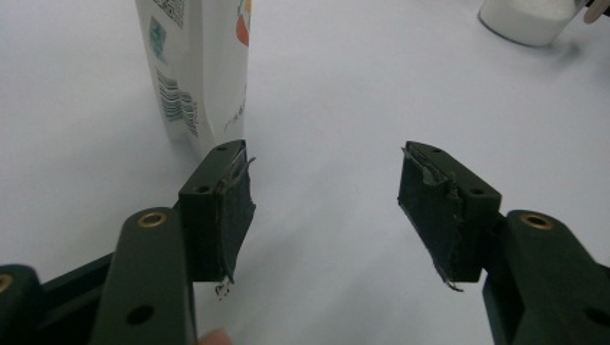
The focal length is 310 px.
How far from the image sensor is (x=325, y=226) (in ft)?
0.467

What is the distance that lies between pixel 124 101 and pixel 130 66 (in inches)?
1.21

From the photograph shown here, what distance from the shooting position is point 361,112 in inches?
7.72

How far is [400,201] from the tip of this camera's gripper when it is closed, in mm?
27

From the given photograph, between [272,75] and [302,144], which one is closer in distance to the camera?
[302,144]

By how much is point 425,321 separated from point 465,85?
0.622ft

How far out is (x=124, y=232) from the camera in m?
0.069

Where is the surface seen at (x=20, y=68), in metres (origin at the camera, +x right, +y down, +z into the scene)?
(-0.153, -0.056, 0.167)

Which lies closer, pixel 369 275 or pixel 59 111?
pixel 369 275

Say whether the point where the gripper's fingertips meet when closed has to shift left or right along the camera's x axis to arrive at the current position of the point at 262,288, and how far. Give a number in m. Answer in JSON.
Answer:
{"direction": "left", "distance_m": 0.026}

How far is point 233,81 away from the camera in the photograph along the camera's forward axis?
131 mm

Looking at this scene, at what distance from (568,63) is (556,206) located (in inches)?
8.33

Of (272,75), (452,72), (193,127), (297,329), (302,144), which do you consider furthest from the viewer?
(452,72)

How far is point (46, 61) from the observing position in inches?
6.86

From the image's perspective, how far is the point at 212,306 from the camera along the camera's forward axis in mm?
113

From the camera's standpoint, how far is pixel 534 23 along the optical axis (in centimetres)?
29.2

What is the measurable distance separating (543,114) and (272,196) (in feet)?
0.737

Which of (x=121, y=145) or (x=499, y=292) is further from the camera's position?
(x=121, y=145)

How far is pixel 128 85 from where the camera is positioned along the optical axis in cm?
17.4

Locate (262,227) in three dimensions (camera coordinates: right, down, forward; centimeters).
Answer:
(-1.8, 2.4, 13.6)

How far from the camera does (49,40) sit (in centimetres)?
18.4

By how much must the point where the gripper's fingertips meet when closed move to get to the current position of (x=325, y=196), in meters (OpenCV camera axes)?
(0.000, 0.009, 0.041)

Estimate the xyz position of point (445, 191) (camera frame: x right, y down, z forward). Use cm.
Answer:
(3.8, 0.5, 8.4)

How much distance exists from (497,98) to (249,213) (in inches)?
8.81

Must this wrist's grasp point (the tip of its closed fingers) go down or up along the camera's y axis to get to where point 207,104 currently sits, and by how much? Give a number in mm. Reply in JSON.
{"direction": "up", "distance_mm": 30}

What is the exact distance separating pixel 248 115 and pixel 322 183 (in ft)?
0.194

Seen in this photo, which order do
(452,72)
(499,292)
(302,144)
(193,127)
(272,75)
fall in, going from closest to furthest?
1. (499,292)
2. (193,127)
3. (302,144)
4. (272,75)
5. (452,72)
